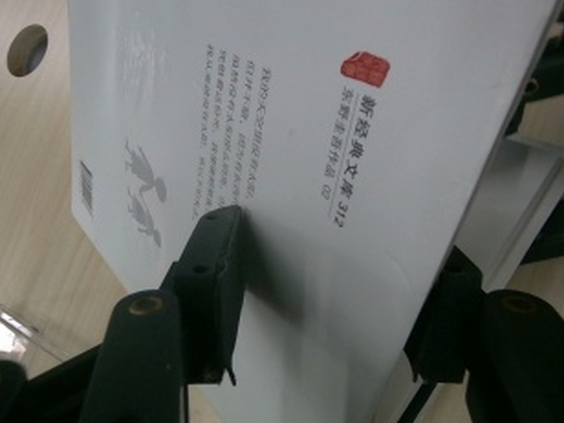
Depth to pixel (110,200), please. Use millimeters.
~214 millimeters.
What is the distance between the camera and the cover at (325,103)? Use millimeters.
~84 millimeters.
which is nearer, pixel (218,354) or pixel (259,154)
Pixel (218,354).
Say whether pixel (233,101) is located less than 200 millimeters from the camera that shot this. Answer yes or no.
Yes.
